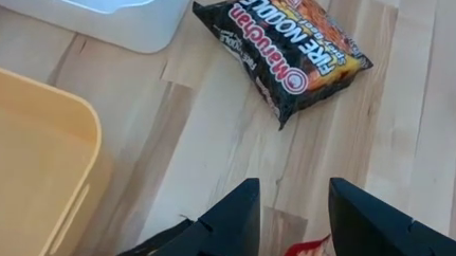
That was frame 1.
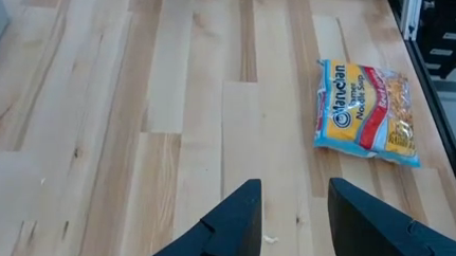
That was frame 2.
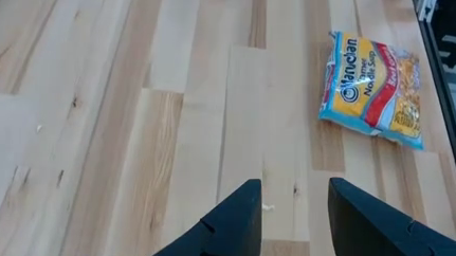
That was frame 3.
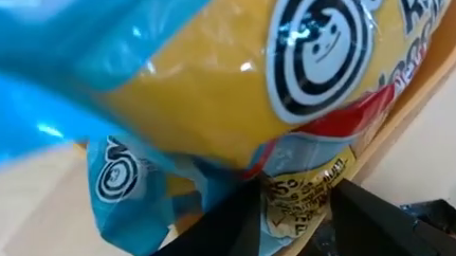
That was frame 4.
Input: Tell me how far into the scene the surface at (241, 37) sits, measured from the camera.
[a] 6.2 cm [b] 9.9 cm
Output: [a] 6.2 cm
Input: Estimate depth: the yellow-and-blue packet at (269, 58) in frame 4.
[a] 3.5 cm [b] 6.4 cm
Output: [b] 6.4 cm
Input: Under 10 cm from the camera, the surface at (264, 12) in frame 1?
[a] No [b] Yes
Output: [a] No
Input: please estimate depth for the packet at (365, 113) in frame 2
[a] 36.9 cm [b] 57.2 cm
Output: [a] 36.9 cm
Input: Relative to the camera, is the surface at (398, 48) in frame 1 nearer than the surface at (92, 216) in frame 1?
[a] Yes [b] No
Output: [b] No
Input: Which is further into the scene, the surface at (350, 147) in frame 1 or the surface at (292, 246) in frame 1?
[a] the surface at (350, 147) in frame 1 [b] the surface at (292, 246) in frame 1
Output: [a] the surface at (350, 147) in frame 1
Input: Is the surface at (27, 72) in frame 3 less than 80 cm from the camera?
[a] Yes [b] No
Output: [a] Yes
